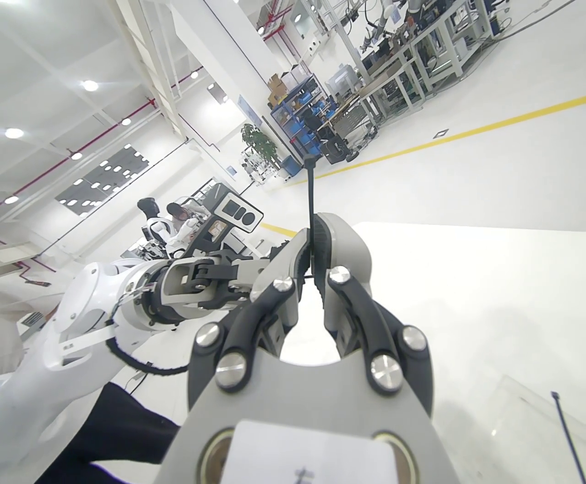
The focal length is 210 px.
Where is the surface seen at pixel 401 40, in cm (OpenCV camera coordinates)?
(140.4, -287.1, 315.2)

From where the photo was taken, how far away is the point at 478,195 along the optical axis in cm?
132.6

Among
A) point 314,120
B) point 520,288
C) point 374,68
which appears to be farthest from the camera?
point 314,120

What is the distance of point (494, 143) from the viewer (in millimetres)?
1547

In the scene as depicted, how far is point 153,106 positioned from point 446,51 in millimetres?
8821

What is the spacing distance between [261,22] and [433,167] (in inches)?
358.79

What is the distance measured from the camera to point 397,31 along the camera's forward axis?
318.1 cm

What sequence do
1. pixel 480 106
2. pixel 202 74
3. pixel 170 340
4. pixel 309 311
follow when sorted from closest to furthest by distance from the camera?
pixel 309 311
pixel 480 106
pixel 170 340
pixel 202 74

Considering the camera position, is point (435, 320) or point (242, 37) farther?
point (242, 37)

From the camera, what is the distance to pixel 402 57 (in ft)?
10.345

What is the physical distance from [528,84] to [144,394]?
16.163 feet

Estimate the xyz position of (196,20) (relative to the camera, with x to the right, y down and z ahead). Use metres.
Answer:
(-2.411, -4.346, 4.320)

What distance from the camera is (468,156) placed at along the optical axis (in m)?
1.642

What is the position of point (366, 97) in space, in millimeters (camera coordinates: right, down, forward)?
(1017, -2349, 3705)

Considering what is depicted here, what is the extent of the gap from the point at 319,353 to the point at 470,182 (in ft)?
5.329

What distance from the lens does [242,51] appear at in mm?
4793

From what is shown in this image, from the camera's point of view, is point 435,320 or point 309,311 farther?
point 309,311

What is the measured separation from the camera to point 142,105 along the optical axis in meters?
7.197

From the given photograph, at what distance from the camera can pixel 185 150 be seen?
278.46 inches

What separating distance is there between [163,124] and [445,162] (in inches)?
345.85

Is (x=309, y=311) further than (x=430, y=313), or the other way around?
(x=309, y=311)

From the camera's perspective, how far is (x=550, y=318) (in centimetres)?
24.1

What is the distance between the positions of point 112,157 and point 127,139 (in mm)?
743
